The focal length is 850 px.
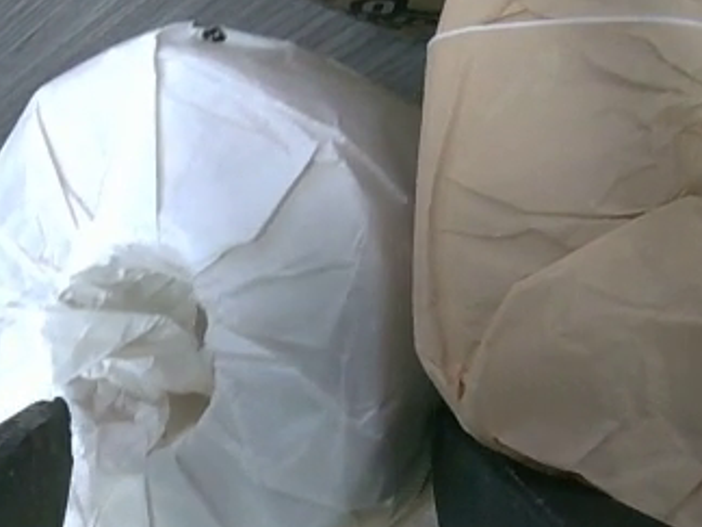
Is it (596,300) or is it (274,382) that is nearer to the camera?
(596,300)

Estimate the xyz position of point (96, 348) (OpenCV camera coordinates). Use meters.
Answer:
(-0.048, 0.016, 0.156)

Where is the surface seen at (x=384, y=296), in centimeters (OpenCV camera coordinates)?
(0.5, 0.5, 12.6)

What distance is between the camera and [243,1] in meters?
0.259

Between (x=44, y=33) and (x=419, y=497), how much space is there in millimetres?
233

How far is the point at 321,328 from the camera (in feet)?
0.420

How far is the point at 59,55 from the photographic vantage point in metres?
0.297

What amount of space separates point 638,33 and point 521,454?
0.052m

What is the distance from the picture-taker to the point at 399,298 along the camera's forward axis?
5.01 inches

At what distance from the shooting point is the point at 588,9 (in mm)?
103

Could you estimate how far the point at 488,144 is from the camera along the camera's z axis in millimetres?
109

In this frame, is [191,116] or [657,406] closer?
[657,406]

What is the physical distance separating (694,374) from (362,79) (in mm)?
76

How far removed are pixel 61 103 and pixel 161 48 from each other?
0.023m

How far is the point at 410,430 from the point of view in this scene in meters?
0.132

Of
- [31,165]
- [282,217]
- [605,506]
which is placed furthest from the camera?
[31,165]

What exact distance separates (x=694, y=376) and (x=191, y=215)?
0.076 metres

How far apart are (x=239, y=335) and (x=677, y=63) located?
7.2 centimetres

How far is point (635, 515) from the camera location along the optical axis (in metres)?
0.098

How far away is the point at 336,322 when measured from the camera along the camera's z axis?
127 mm

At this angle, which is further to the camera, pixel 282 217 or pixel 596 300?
pixel 282 217

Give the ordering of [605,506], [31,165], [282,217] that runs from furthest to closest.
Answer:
[31,165] > [282,217] > [605,506]

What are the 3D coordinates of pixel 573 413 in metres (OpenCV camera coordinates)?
(0.027, 0.019, 0.106)
